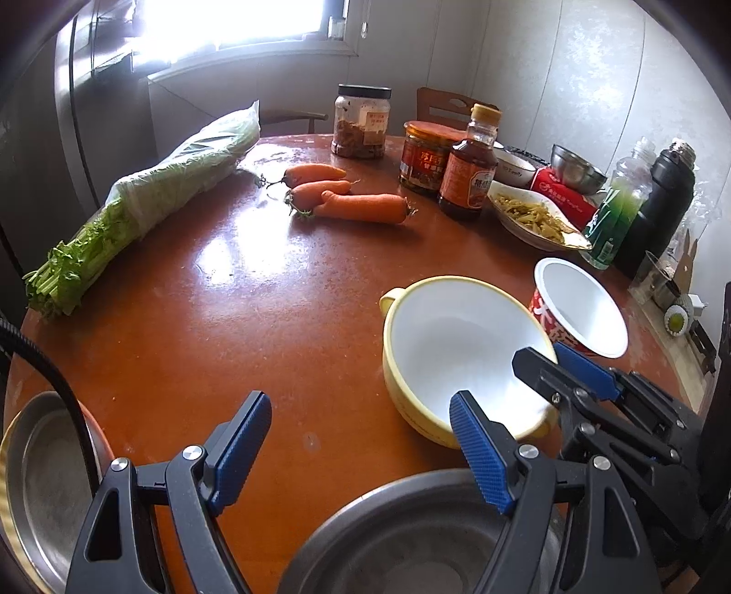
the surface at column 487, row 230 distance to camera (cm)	32.6
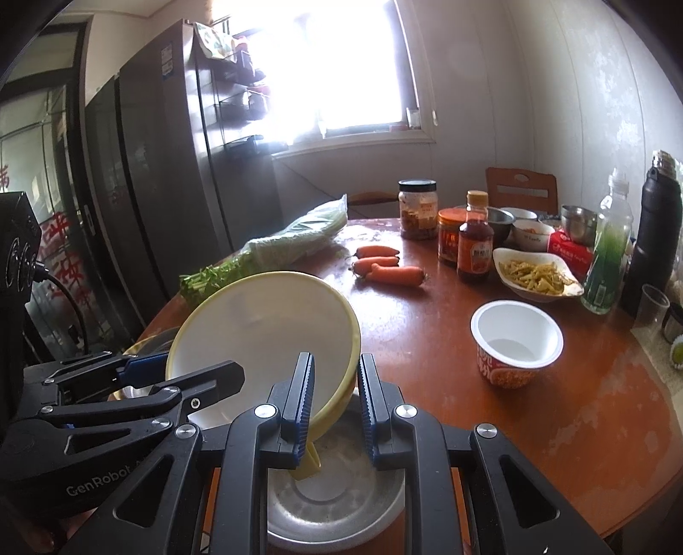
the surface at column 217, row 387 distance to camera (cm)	11.4
